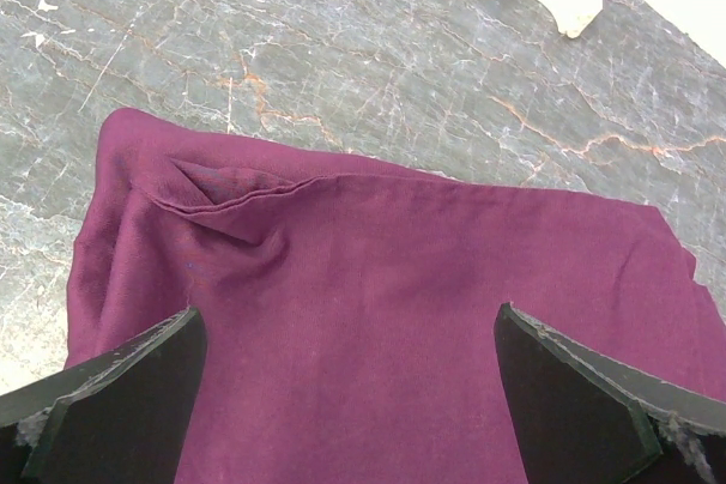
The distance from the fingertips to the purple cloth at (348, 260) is 10.1 cm.
